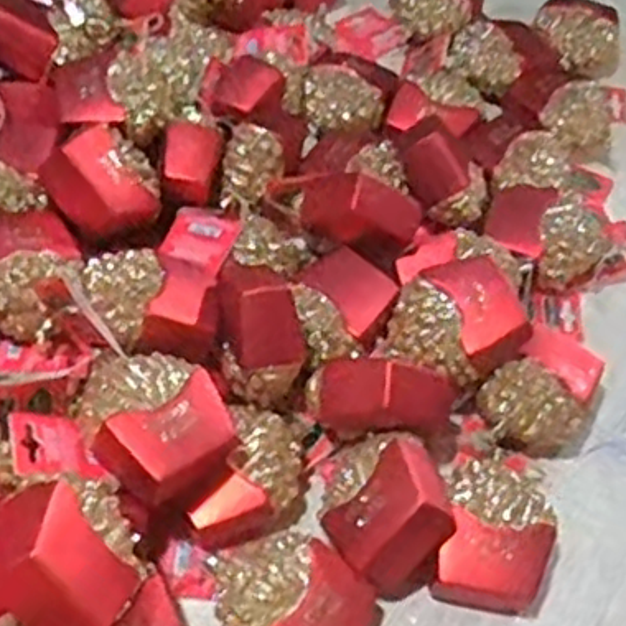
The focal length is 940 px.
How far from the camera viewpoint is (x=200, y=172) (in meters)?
0.666

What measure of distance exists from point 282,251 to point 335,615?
26.3 cm

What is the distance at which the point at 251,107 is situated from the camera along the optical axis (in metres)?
0.712

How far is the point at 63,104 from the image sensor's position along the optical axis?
0.678 metres

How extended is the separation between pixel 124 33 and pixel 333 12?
215 millimetres

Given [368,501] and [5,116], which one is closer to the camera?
[368,501]

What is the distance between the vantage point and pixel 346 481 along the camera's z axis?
0.547m

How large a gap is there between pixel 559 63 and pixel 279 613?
0.611 metres

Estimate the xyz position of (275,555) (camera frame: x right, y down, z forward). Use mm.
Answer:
(-21, 136, 521)

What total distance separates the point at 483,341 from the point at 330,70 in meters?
0.320

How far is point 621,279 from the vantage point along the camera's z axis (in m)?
0.726

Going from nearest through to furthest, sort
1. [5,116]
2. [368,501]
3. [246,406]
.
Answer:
[368,501]
[246,406]
[5,116]

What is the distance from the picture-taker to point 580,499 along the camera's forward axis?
60.9 cm

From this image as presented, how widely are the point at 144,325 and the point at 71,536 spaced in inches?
6.03

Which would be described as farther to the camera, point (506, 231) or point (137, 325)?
point (506, 231)

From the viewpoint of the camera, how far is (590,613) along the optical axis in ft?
1.828

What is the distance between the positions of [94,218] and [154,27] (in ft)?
0.833

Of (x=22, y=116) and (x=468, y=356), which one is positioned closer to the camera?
(x=468, y=356)

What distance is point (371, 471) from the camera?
20.96 inches

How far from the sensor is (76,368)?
0.567m

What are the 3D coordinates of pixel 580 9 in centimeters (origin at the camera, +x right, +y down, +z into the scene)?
(25.7, -29.1, 91.0)

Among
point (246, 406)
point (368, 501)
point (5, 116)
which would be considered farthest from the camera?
point (5, 116)

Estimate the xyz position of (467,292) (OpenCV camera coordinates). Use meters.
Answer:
(0.099, -0.013, 0.602)
